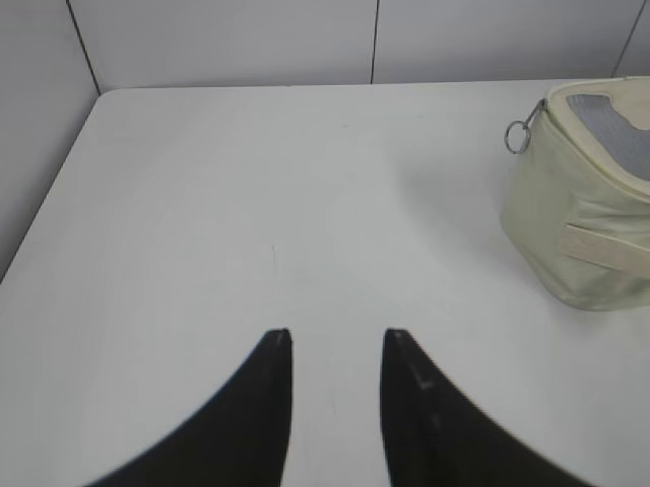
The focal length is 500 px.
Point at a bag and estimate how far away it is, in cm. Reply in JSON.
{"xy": [583, 204], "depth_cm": 37.4}
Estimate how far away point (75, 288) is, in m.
0.450
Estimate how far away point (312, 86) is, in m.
0.707
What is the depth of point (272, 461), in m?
0.092
